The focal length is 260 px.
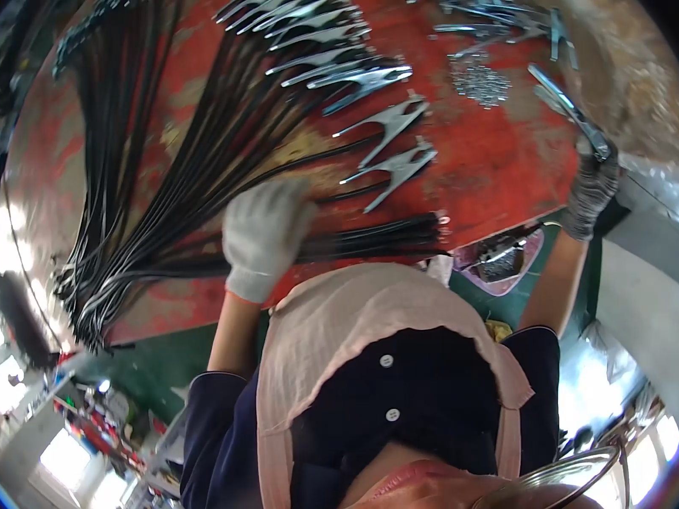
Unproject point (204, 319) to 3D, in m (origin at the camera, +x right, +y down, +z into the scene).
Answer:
(-0.290, 0.143, 0.499)

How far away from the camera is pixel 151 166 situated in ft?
1.262

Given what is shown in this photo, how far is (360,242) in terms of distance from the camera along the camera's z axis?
0.373m

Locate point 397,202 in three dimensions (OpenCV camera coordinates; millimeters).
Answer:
(84, -76, 370)

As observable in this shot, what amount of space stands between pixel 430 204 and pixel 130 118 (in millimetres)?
590

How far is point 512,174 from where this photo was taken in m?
0.338

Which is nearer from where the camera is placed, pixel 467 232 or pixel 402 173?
pixel 402 173

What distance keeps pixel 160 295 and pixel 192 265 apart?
145 mm

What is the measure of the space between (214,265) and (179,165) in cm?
19.5

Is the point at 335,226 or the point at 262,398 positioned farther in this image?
the point at 335,226

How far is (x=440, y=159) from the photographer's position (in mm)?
341

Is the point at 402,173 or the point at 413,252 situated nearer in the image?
the point at 402,173

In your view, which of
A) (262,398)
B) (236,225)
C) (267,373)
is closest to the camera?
(262,398)

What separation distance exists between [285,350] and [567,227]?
37.8 centimetres

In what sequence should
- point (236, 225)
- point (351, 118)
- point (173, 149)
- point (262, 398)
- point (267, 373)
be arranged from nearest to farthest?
1. point (262, 398)
2. point (267, 373)
3. point (236, 225)
4. point (351, 118)
5. point (173, 149)

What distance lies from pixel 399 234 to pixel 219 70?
389 mm

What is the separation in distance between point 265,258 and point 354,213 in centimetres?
15.9

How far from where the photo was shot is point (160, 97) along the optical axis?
1.090 ft

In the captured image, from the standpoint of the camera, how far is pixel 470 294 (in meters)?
1.311

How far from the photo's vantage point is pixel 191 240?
0.423m

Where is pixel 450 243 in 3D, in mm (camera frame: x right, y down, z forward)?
(174, -17, 383)

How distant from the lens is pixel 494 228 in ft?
1.195

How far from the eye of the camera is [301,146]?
0.356m
